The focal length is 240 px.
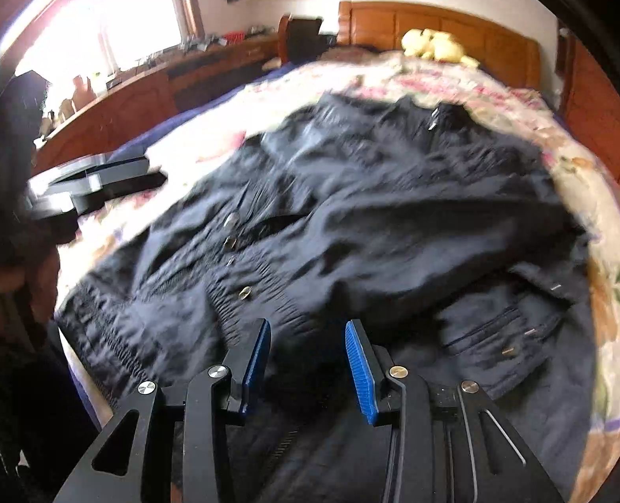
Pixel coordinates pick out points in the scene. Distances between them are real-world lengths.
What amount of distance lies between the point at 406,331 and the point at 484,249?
3.77 inches

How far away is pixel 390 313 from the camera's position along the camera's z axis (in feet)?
0.52

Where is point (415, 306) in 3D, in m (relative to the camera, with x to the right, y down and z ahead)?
(0.073, 0.037, 0.160)

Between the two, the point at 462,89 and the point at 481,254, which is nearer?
the point at 481,254

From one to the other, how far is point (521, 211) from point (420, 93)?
81.0 centimetres

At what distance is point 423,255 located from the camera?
174 mm

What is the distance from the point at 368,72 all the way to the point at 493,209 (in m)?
1.19

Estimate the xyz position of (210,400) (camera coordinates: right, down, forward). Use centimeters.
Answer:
(-2.8, 4.1, 5.7)

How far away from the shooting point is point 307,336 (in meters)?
0.15

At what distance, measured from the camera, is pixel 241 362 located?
0.08m

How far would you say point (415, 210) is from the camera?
188mm

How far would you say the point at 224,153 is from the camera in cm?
52.1

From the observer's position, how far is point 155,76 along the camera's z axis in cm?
83.0

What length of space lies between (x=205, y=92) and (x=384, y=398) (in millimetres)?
1597

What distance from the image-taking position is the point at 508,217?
0.18 metres

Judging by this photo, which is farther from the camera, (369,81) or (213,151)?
(369,81)

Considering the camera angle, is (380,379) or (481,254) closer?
(380,379)
